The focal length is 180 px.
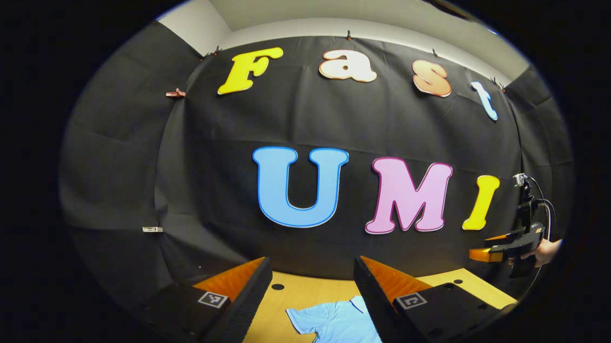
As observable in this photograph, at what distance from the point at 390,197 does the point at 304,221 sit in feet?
1.048

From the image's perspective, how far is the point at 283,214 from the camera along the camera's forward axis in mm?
607

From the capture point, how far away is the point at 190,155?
0.645 m

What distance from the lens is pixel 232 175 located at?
0.633 m

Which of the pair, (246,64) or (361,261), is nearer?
(361,261)

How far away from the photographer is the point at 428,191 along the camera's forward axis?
526 millimetres

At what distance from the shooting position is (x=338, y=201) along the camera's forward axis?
1.908 ft

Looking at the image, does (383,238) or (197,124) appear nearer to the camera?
(383,238)

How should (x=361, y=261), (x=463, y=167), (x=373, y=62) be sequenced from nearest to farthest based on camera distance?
(x=361, y=261)
(x=463, y=167)
(x=373, y=62)

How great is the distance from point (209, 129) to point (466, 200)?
1149 mm

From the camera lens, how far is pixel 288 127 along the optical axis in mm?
595

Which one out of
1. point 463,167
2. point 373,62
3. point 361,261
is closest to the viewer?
point 361,261

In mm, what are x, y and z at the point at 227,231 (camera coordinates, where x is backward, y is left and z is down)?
(-665, 347, 286)

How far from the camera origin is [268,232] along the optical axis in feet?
2.076

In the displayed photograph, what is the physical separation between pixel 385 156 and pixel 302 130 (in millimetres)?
305

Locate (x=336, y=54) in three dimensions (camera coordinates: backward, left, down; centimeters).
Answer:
(-61.4, -12.6, -61.6)

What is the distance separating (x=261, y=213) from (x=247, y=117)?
41.5 cm

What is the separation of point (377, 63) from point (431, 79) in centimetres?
27.2

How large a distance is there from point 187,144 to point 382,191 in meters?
0.828

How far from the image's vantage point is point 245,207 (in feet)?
2.087

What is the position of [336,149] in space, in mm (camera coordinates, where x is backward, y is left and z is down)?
(-574, -103, -86)

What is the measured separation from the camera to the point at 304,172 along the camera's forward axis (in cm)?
59.1

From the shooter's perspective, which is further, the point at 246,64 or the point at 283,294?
the point at 246,64
